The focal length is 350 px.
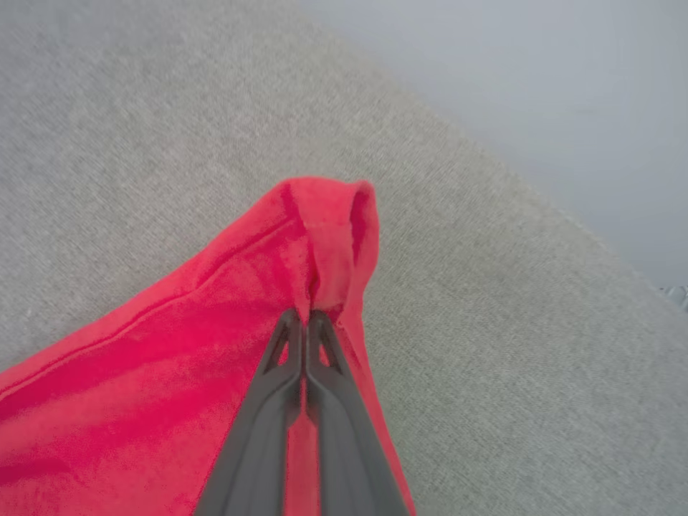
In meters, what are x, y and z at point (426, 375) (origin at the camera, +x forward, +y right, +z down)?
(0.176, 0.039, 0.056)

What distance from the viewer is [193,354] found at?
14.8 cm

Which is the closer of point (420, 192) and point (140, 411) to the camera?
point (140, 411)

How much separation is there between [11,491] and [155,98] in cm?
19.8

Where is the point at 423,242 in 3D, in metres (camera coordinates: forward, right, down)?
(0.191, 0.041, -0.008)

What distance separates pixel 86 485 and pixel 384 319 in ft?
0.494

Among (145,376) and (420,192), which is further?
(420,192)

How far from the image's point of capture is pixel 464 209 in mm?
201

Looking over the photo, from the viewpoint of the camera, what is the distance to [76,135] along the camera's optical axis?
16.4cm

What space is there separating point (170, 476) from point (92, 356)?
0.061 metres

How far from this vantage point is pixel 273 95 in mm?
192

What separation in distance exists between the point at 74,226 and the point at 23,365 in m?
0.067

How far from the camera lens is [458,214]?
0.200 meters

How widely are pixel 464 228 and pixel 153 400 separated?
17.4 centimetres

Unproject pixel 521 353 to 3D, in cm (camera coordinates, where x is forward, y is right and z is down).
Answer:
(18.9, 8.8, 4.8)

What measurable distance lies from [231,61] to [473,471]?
246 millimetres

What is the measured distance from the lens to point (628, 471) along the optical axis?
190mm

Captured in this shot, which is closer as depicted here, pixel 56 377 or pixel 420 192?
pixel 56 377

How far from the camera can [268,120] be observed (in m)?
0.187

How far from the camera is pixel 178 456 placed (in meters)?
0.139

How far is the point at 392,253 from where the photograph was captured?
18.6cm
